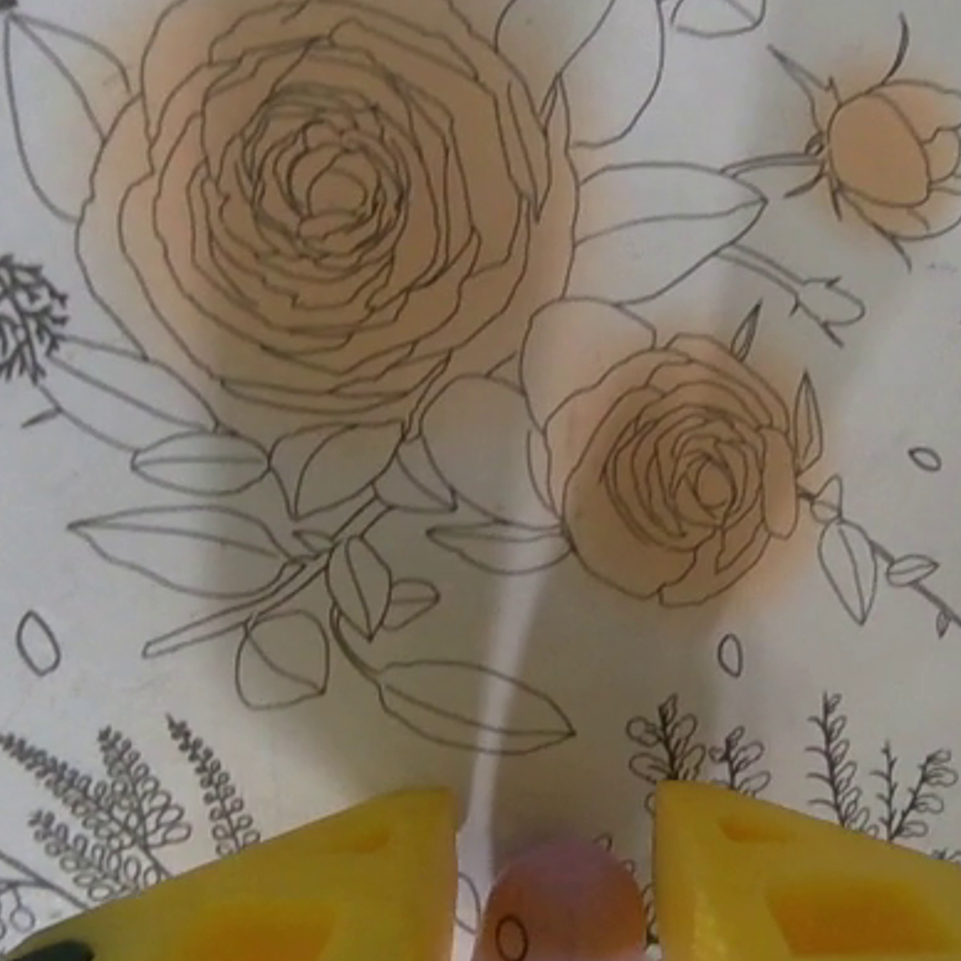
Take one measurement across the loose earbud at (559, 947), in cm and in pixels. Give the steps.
Actual size ~ 1.6 cm
Endpoints: (476, 947), (645, 947)
Size in the image = 645 - 476 = 169 px
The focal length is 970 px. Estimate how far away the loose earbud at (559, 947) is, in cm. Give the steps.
Distance from the camera = focal length * actual size / size in the image = 970 * 1.6 / 169 = 9.2 cm
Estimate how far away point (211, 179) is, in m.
0.081
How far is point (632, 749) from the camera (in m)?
0.100
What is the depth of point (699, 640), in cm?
10.0
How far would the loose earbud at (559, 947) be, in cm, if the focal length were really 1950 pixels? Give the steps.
Distance from the camera = focal length * actual size / size in the image = 1950 * 1.6 / 169 = 18.5 cm
